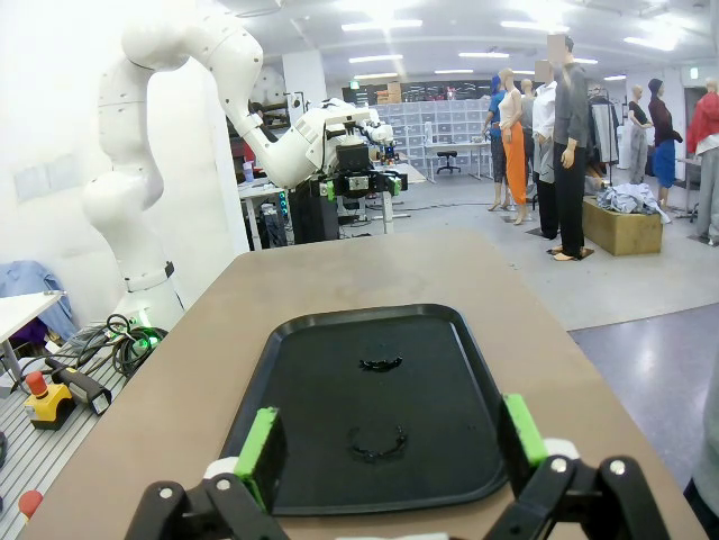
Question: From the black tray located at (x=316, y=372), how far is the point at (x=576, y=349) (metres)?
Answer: 0.32

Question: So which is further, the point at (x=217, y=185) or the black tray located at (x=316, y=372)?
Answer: point at (x=217, y=185)

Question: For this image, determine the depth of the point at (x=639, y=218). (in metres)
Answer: 2.88

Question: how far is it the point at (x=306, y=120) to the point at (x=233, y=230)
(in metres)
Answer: 1.23

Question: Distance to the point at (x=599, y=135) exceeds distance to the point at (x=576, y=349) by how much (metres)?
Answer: 3.34

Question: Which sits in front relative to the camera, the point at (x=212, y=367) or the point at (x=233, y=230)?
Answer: point at (x=212, y=367)

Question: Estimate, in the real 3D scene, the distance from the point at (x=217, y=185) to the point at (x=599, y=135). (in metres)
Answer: 4.14

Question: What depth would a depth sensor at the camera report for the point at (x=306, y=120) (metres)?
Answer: 0.70

